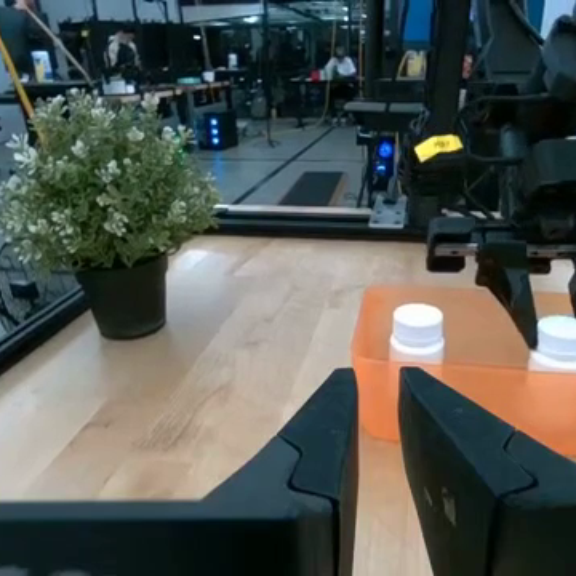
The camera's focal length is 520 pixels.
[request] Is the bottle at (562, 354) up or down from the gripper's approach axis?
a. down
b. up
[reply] a
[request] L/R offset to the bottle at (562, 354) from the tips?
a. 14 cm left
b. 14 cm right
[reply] b
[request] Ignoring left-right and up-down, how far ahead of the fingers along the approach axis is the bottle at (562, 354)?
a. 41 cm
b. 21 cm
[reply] b
